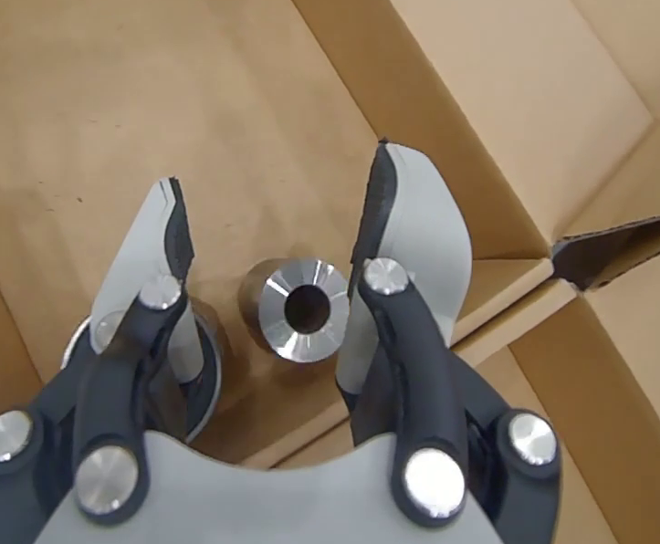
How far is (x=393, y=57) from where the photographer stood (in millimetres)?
182

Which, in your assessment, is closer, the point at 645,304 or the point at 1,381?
the point at 1,381

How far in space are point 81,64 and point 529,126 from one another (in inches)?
8.64

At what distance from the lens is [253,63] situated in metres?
0.215

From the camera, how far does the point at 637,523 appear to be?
228 mm

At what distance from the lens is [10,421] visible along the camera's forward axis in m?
0.071

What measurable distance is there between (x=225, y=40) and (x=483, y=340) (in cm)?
18.9

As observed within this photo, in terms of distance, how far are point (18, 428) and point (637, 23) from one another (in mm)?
388

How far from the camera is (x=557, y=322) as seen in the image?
19.9 cm

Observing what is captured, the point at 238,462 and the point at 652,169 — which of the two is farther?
the point at 652,169

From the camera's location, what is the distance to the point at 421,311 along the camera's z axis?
89 mm

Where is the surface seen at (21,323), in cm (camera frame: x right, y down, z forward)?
(-14.2, 2.5, 19.4)

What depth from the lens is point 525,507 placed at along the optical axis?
72 millimetres

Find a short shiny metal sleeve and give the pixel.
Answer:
(298,316)

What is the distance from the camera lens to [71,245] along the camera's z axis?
198mm

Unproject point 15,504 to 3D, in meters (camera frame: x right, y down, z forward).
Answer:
(-0.046, 0.034, 0.065)

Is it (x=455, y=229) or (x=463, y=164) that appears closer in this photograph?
(x=455, y=229)

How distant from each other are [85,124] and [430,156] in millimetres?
171
